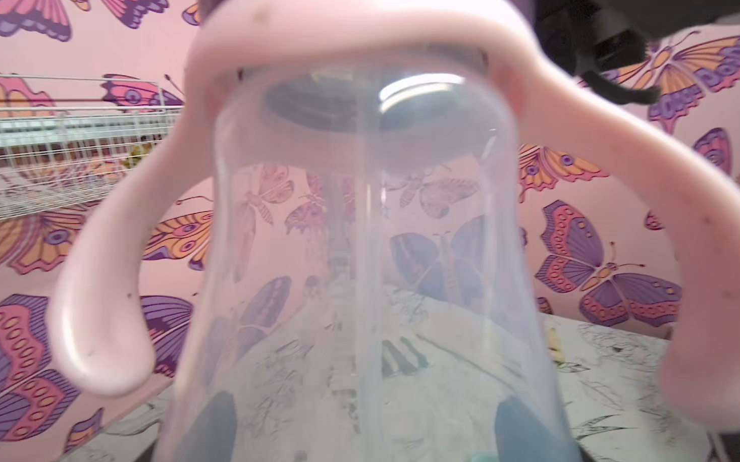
Q1. the depth at the point at x=122, y=135? Report lengths in cm. Tell me briefly.
A1. Somewhere near 48.5 centimetres.

Q2. Let me know the depth of the point at x=621, y=360. Report lengths in cm. Tell me briefly.
A2. The depth is 55.5 centimetres.

Q3. The point at x=35, y=11 is how far from the camera? Report lengths in cm. Tell me briefly.
A3. About 41.8 centimetres.

Q4. Estimate the camera's range to the point at x=83, y=15. Report lengths in cm. Tell me briefly.
A4. Its depth is about 45.8 centimetres.

Q5. Nearer to camera: the point at x=50, y=176, or the point at x=548, y=200? Tell me briefly.
A5. The point at x=50, y=176 is closest.

Q6. What's the range from the camera to the point at x=175, y=393? Report lengths in cm. Tell me briefly.
A6. About 6.2 centimetres.

